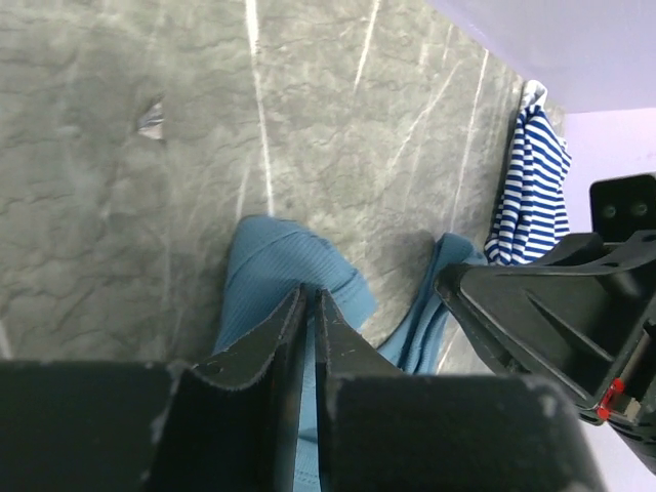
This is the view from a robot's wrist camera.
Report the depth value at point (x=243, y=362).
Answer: 8.0 cm.
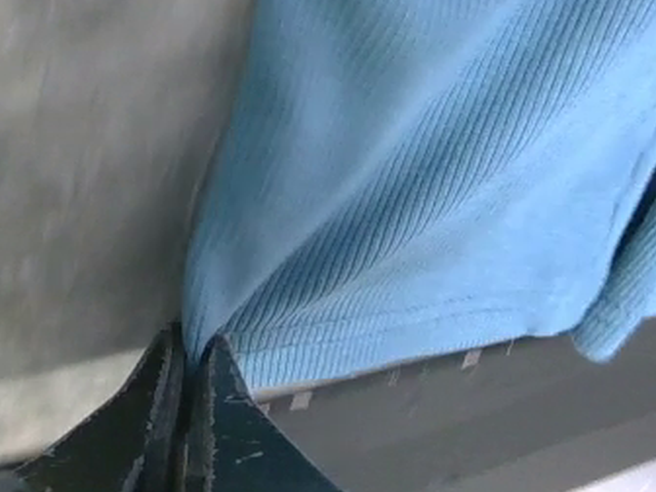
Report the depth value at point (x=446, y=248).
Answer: 16.1 cm.
